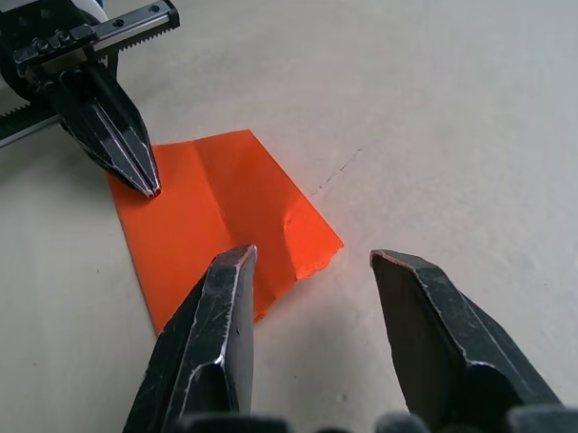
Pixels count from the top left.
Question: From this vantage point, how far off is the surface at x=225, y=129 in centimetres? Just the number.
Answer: 18.6

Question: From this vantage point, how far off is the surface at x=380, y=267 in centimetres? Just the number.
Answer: 9.8

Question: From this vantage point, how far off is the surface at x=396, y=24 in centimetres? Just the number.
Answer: 19.4

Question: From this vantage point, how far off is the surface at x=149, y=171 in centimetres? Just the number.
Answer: 17.2

